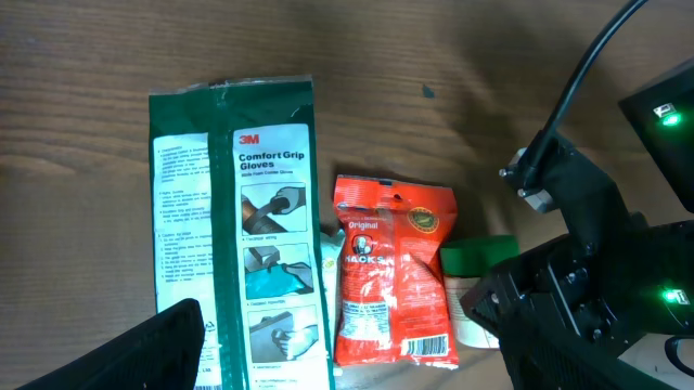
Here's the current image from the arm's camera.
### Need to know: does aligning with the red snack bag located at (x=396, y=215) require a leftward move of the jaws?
No

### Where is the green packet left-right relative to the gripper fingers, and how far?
Left by 8.6 centimeters

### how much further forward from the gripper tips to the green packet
16.2 centimeters

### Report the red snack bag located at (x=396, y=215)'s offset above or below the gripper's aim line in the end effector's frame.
Down by 7.5 centimeters

